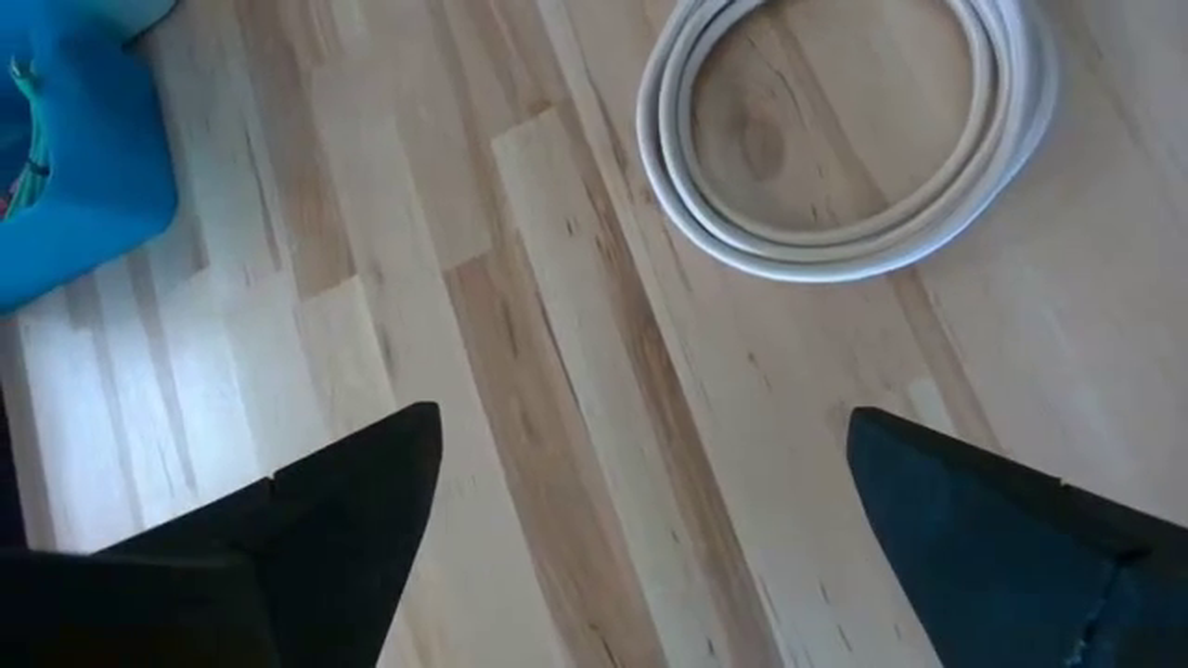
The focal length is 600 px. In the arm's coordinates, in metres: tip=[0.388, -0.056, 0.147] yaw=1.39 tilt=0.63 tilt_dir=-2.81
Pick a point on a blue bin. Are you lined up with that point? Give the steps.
Blue bin: pixel (104, 206)
Where the gripper would land if lowered straight down: (743, 450)
Error right in the image ≈ -0.308 m
Error up in the image ≈ 0.124 m
Image right, in the arm's axes = (cos(yaw), sin(yaw)) = (cos(1.39), sin(1.39)) = (0.180, 0.984)
Image up, in the arm's axes = (-sin(yaw), cos(yaw)) = (-0.984, 0.180)
Move = error right × image right + error up × image up = -0.308 × (0.180, 0.984) + 0.124 × (-0.984, 0.180) = (-0.177, -0.281) m
Goal = tip + move = (0.388, -0.056) + (-0.177, -0.281) = (0.211, -0.337) m
Distance to move = √((-0.177)² + (-0.281)²) = 0.332 m
Lined up (within 0.02 m)? 0.332 ≥ 0.02, so no
